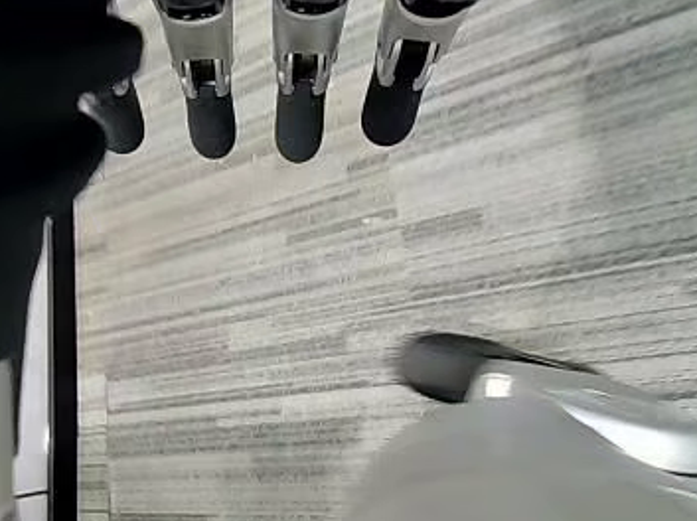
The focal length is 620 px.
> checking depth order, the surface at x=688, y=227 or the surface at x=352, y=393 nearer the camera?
surface at x=688, y=227
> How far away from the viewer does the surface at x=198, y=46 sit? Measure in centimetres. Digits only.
13.2
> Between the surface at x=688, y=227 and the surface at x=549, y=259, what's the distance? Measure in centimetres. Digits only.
11.2
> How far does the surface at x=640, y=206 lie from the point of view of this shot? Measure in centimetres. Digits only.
62.4
